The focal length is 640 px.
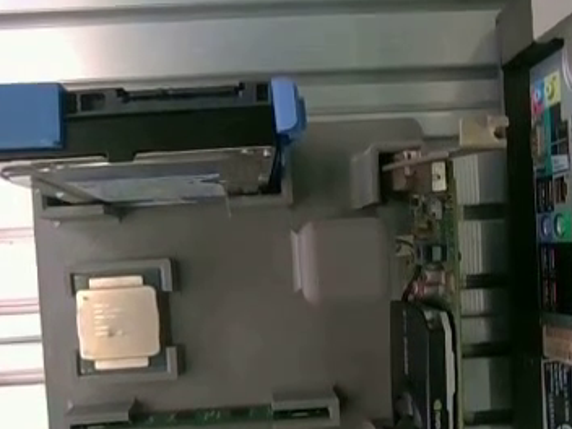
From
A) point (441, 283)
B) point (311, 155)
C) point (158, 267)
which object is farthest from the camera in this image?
point (311, 155)

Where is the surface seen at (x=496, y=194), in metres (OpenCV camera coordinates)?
(0.120, -0.011, 0.372)

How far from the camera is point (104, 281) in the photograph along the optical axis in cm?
33.7

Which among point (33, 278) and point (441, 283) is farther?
point (33, 278)

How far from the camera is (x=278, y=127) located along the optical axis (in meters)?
0.202

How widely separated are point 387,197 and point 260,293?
0.086 m

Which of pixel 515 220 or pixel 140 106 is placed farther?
pixel 515 220

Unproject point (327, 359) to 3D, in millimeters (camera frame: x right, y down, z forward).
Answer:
(23, 81, 352)

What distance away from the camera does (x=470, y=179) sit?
372 millimetres

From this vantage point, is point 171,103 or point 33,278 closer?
point 171,103

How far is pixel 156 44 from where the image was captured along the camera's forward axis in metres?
0.367

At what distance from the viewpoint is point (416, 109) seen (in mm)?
374

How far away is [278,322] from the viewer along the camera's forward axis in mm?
352

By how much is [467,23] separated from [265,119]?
216mm

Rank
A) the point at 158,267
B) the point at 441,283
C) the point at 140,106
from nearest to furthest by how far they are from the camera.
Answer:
the point at 140,106 → the point at 441,283 → the point at 158,267

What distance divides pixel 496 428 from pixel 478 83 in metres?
0.199

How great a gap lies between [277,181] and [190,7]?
12.3cm

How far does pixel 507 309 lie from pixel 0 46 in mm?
324

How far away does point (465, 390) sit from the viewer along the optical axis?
0.365 meters

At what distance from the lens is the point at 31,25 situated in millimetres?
364

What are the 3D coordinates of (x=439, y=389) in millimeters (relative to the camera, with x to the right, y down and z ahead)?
(69, 78, 282)

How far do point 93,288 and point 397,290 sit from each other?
0.166 m

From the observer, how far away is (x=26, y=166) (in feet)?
0.696
